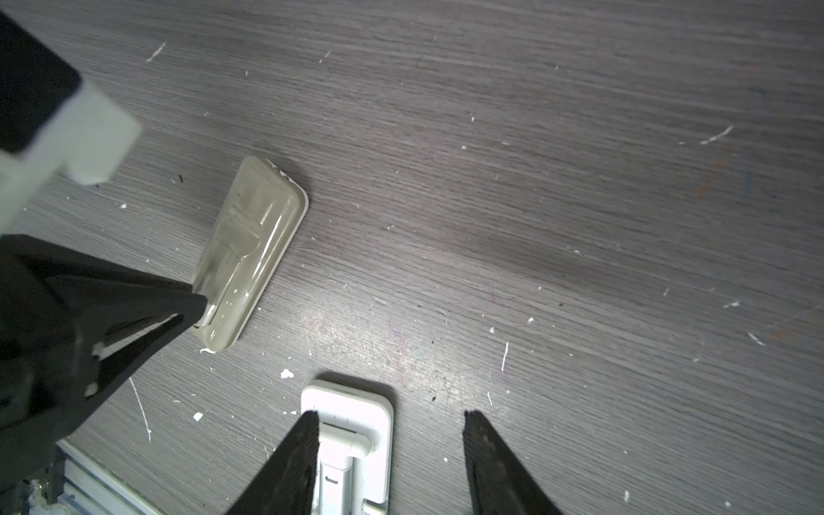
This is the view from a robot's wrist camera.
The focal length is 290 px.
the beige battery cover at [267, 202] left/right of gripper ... Left.
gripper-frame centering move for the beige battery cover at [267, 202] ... Left: 77 mm and up: 36 mm.
